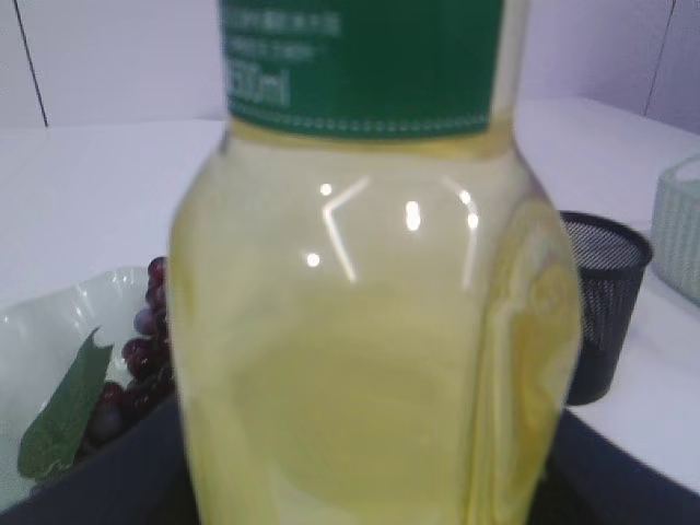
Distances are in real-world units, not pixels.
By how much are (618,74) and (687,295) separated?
0.712 metres

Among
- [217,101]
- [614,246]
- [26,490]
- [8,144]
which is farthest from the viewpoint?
[217,101]

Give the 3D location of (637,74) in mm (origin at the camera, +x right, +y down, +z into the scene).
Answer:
(540, -319, 1021)

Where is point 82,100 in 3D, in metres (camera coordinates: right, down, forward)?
(-0.407, -0.220, 0.827)

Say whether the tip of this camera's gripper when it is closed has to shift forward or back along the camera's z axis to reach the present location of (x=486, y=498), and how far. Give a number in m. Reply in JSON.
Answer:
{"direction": "back", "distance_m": 0.019}

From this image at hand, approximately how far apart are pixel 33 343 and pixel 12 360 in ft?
0.050

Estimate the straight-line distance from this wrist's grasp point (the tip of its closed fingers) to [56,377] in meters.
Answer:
0.275

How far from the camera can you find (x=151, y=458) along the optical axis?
0.252ft

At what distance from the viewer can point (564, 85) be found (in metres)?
1.012

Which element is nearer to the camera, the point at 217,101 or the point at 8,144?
the point at 8,144

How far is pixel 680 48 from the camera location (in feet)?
3.282

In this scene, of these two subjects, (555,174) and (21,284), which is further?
(555,174)

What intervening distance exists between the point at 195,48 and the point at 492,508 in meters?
0.839

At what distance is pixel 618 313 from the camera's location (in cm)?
32.0

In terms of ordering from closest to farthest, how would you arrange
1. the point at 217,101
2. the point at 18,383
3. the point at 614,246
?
1. the point at 18,383
2. the point at 614,246
3. the point at 217,101

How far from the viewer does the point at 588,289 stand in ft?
1.025

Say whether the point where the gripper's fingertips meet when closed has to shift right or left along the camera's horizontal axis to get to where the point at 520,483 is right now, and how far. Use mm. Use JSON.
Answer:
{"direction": "right", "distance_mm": 24}

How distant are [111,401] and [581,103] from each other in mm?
974

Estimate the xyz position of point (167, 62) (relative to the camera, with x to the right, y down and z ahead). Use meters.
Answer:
(-0.276, -0.276, 0.822)

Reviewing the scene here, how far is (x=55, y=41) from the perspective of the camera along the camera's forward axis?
2.553 feet

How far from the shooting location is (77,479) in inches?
2.83

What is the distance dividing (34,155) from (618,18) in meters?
0.969

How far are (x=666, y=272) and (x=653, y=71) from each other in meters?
0.720

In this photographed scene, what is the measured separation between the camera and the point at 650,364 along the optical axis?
0.370m

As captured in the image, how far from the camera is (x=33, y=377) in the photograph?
313 mm

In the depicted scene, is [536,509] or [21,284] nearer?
[536,509]

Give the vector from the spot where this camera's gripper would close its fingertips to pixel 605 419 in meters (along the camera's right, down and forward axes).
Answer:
(0.149, 0.072, 0.202)
